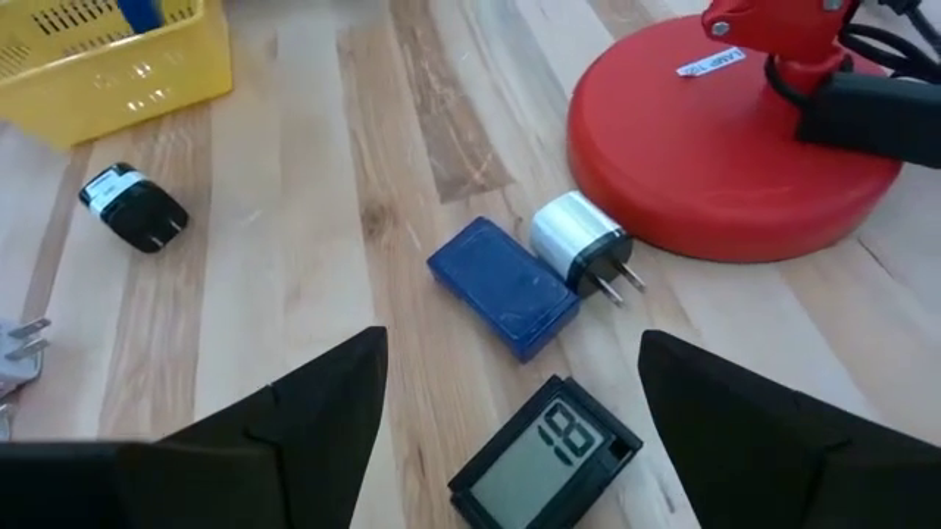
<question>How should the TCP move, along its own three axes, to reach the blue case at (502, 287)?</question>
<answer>2 millimeters to the right, 23 millimeters down and 91 millimeters forward</answer>
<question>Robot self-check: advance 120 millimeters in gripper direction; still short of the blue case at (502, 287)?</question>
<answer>no</answer>
